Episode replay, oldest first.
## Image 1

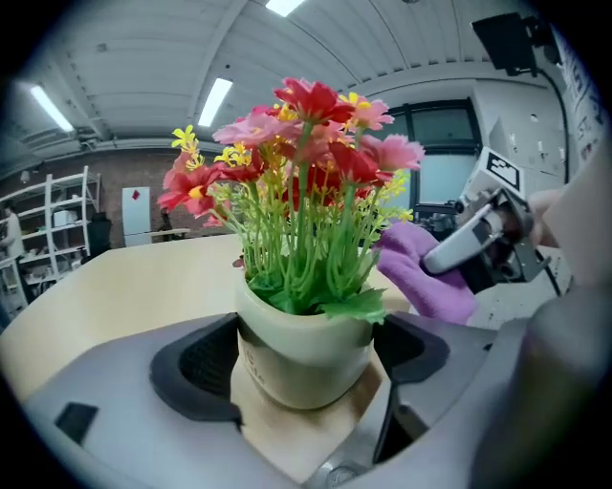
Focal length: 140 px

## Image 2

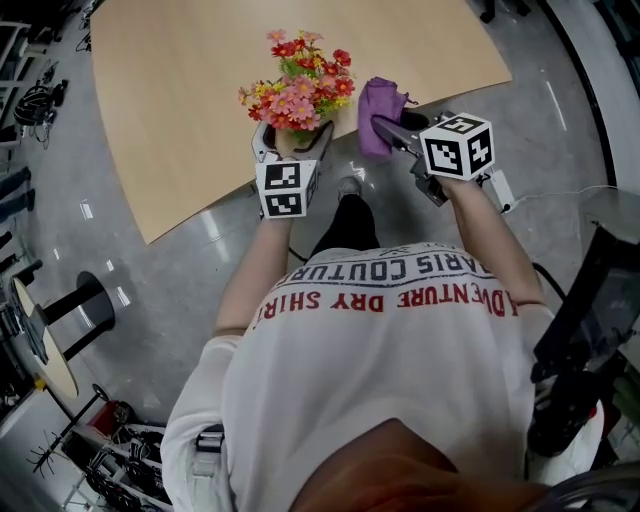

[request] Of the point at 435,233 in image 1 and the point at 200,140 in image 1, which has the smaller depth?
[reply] the point at 435,233 in image 1
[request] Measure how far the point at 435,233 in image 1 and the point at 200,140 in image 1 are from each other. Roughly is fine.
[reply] around 5.0 m
